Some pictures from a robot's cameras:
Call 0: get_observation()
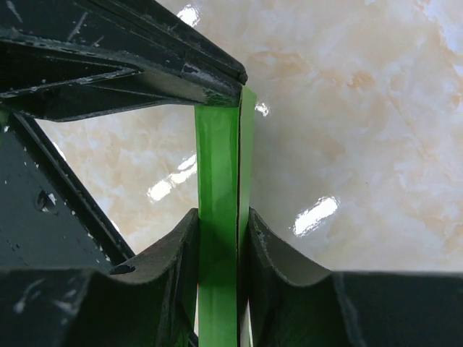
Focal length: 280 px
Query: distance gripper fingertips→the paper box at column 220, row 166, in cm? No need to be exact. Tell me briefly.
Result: About 4 cm from the paper box at column 220, row 166.
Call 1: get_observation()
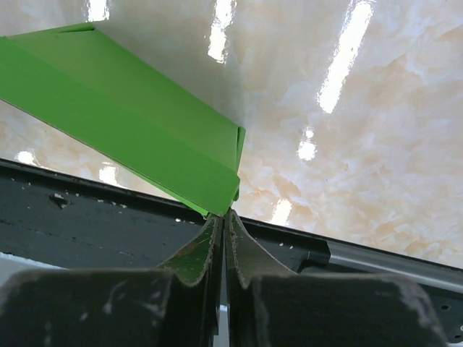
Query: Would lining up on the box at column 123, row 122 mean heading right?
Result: no
